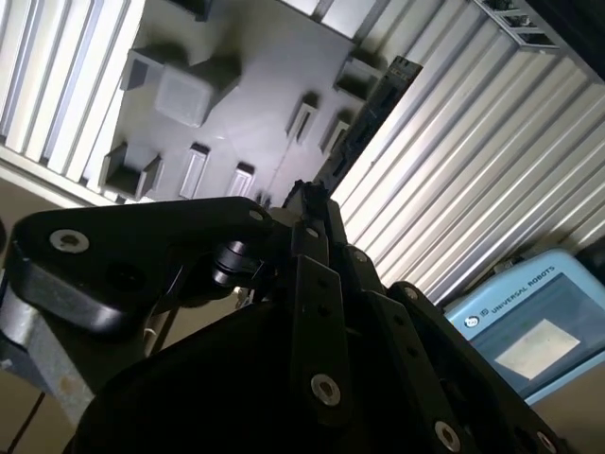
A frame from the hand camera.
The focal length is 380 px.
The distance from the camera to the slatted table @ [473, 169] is 37.6 cm.
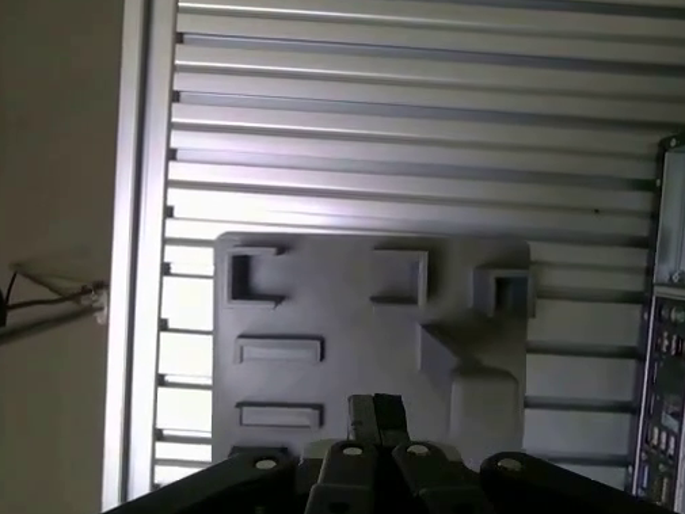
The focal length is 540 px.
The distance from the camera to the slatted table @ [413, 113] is 37.0 cm.
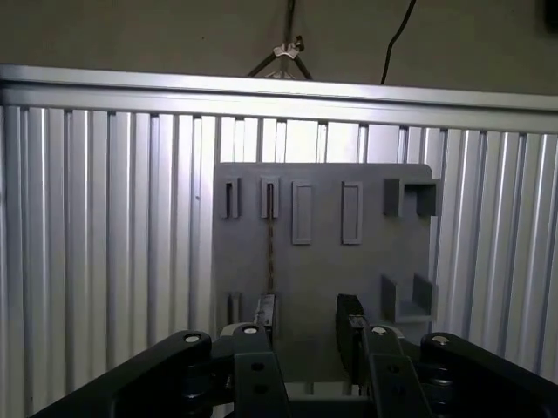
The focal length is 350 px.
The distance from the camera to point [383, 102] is 32.7 cm.
